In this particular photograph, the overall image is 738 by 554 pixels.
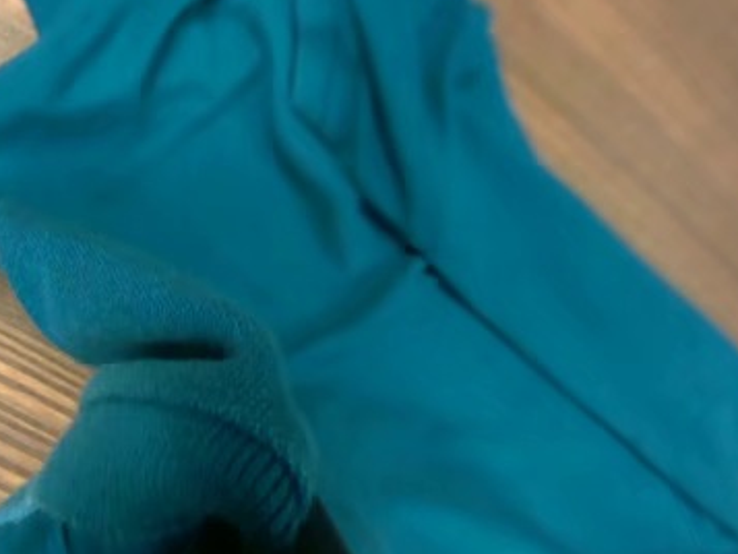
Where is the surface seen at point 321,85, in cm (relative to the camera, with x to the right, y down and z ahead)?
(-2.4, -9.4, 32.9)

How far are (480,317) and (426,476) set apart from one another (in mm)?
96

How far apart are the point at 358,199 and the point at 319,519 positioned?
28.4 centimetres

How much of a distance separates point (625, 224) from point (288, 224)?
0.844 feet

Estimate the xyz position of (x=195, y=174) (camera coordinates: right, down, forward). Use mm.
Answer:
(-83, -49, 312)

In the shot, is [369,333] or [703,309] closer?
[369,333]

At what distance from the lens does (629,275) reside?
0.471 meters

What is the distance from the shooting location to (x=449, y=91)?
369 mm

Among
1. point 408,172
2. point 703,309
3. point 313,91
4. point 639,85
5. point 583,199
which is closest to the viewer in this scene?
point 313,91

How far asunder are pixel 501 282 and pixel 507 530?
0.146 metres

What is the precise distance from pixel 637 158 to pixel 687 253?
82mm

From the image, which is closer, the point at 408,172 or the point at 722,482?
the point at 408,172

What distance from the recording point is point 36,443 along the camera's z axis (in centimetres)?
28.0

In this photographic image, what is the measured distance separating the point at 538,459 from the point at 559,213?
0.152 metres

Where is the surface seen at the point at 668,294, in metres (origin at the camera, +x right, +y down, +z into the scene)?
(0.202, 0.012, 0.490)

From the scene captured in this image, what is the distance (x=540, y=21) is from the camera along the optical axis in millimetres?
443

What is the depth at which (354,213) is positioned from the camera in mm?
352

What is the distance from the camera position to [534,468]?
1.404 ft

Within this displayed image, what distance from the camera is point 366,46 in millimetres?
333

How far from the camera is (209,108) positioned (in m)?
0.311

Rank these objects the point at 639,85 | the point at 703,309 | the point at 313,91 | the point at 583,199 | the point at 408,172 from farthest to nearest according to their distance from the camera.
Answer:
the point at 703,309 → the point at 639,85 → the point at 583,199 → the point at 408,172 → the point at 313,91

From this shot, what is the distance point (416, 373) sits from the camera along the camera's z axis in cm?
38.4

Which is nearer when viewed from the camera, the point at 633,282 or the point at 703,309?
the point at 633,282
